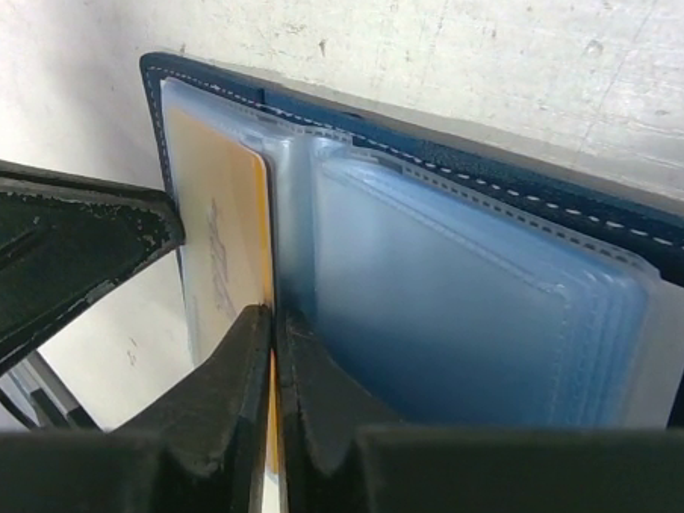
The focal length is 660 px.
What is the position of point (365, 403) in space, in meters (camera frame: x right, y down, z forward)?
(0.003, 0.020, 0.091)

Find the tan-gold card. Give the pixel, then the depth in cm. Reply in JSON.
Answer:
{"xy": [223, 227], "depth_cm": 15.5}

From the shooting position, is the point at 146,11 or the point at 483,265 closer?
the point at 483,265

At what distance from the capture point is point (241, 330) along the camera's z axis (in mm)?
122

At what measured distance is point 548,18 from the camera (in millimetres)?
92

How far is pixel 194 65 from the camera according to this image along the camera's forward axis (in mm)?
161

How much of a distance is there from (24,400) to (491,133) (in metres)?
0.516

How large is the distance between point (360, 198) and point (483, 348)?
0.107ft

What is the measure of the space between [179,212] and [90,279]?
3.0cm

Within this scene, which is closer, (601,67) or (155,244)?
(601,67)

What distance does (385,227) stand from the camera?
0.113 metres

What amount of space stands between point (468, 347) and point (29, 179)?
12.2 cm

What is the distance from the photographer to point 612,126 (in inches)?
3.60

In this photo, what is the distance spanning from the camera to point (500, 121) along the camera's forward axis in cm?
10.4

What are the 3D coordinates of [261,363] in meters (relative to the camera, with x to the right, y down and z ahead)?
(-0.014, 0.018, 0.109)

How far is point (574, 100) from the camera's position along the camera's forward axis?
0.094m

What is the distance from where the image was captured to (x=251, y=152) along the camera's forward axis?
133 millimetres

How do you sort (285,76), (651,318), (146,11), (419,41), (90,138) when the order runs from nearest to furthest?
1. (651,318)
2. (419,41)
3. (285,76)
4. (146,11)
5. (90,138)
